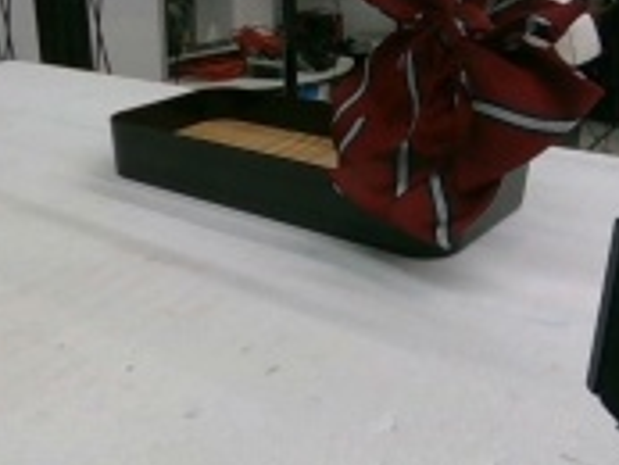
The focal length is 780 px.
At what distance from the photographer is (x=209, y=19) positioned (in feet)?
10.33

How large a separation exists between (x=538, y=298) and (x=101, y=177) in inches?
9.00

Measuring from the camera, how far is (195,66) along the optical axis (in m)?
2.94

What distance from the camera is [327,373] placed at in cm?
24.1

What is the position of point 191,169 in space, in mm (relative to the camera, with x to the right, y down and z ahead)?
(-58, -30, 373)

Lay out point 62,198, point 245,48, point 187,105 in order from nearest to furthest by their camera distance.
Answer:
point 62,198 → point 187,105 → point 245,48

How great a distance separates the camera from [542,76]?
283 mm

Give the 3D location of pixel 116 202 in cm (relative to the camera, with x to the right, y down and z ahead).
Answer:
(-9.5, -1.5, 37.2)

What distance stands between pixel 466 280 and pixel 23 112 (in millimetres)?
365

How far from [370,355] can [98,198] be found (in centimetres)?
18.3

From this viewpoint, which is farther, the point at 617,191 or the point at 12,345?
the point at 617,191

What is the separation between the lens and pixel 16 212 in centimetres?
35.7

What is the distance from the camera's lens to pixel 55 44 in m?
1.45

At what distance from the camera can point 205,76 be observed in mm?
2920

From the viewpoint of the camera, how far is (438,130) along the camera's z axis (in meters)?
0.32

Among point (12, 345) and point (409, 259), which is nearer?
point (12, 345)

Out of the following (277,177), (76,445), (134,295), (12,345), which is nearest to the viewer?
(76,445)

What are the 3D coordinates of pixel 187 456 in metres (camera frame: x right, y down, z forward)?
(-0.032, 0.059, 0.203)

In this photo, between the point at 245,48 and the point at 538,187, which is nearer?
the point at 538,187

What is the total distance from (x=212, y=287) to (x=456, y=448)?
0.12 meters

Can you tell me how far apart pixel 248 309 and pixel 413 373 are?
65 mm

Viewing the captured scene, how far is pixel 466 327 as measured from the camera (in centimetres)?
27.1

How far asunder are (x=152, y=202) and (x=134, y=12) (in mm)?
2291
